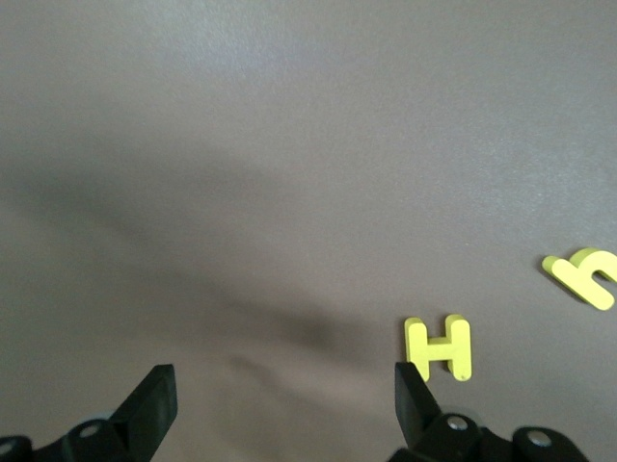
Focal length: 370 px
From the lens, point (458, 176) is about 17.8 cm away.
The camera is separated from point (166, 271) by 19.6 cm.
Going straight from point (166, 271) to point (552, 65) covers 21.2 cm.
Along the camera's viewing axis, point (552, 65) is 16.8 cm out.
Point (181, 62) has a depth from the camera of 18.2 cm.
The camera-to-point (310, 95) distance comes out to 17.9 cm.
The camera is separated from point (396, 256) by 18.4 cm.
